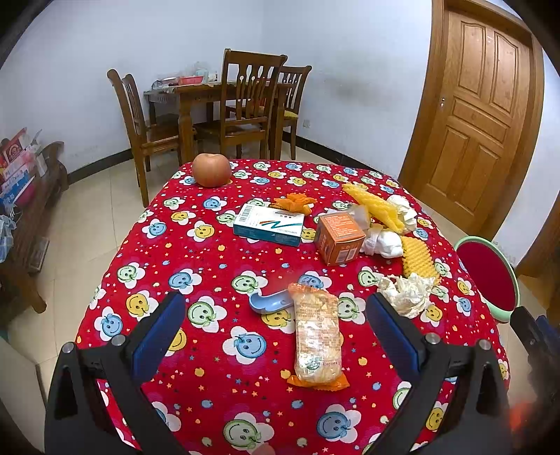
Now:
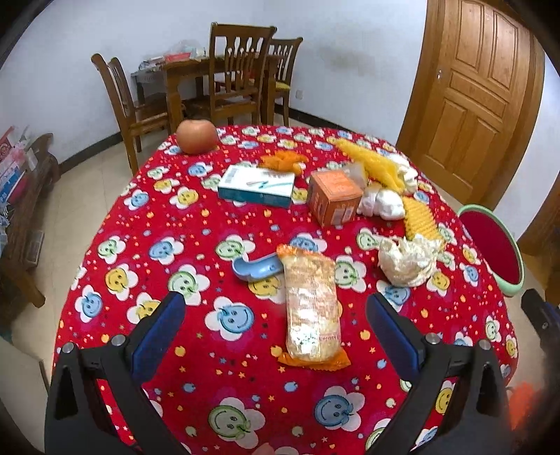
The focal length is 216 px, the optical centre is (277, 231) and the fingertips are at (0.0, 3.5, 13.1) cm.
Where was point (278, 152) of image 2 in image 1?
[289, 194]
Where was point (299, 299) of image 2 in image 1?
[307, 331]
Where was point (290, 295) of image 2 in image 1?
[299, 327]
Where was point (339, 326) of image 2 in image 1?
[340, 353]
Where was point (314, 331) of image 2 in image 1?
[318, 357]
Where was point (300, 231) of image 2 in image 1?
[308, 269]
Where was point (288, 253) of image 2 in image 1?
[298, 290]
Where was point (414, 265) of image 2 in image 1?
[408, 301]
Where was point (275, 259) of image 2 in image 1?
[286, 294]
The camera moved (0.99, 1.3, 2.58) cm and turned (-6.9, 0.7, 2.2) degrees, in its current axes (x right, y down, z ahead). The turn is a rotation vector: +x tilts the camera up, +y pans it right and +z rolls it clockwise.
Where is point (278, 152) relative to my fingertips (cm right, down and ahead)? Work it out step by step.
Same point in image 1: (289, 194)
Lens distortion: too large to triangulate
Estimated depth ~ 24.6 cm
Right of the camera ~ 0.1 cm
Down from the camera ~ -9.4 cm
Offset = (right, down, depth) - fingertips = (0.1, -9.4, 24.6) - (0.0, 3.5, 13.1) = (0.1, -12.9, 11.5) cm
Between the fingers? no
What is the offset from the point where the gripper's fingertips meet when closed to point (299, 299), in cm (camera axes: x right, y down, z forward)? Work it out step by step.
Same point in image 1: (307, 331)
Lens distortion: small
Without the rotation = (307, 331) rotated by (6.9, -0.7, -2.2) degrees = (306, 300)
Disparity in x = 306 - 299 = 7 px, too small to triangulate
Estimated depth ~ 15.0 cm
Right of the camera ~ 1.6 cm
Down from the camera ~ 4.9 cm
Offset = (right, down, depth) - fingertips = (1.6, 4.9, 15.0) - (0.0, 3.5, 13.1) = (1.6, 1.4, 1.9) cm
Between the fingers? no
